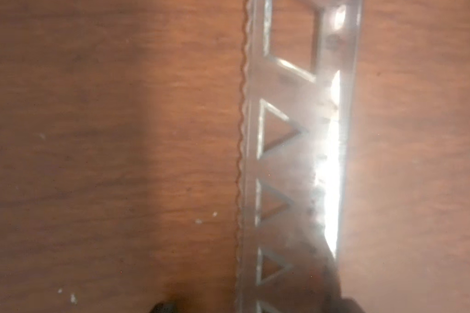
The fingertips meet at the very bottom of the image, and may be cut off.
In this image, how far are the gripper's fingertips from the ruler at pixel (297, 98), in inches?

2.4

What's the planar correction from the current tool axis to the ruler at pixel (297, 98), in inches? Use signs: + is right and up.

[0.4, 2.2]

